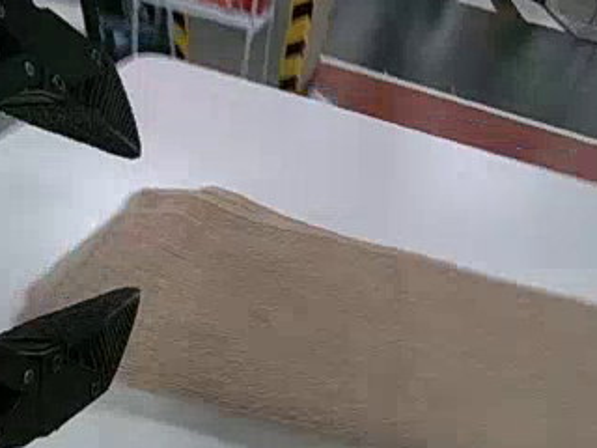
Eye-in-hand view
How far off is the towel at (291, 308) from whoever took this picture?
a: 295 mm b: 75 mm c: 37 mm d: 148 mm
Answer: a
How far off is the surface at (555, 101) from whoever took this picture?
a: 1586 mm b: 3194 mm
Answer: b
How far off is the surface at (327, 114) from whoever took this picture?
a: 164 mm b: 508 mm c: 349 mm d: 239 mm
Answer: b
How far off is the surface at (193, 148) from whoever took this picture?
a: 394 mm b: 793 mm
Answer: a
How far off is the surface at (415, 269) from whoever took this picture?
a: 75 mm b: 773 mm c: 355 mm d: 163 mm
Answer: c
